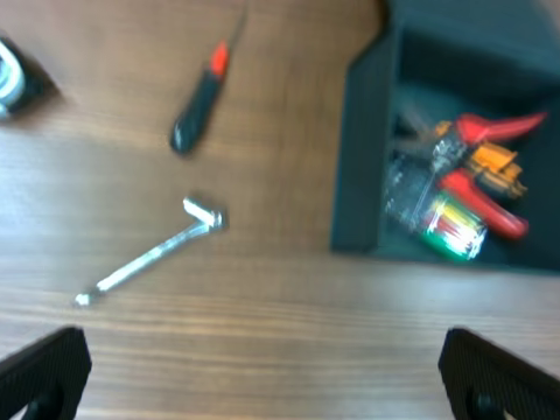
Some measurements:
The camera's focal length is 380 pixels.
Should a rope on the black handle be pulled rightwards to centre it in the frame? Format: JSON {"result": "yes"}
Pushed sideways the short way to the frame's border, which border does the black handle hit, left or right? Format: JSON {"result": "left"}
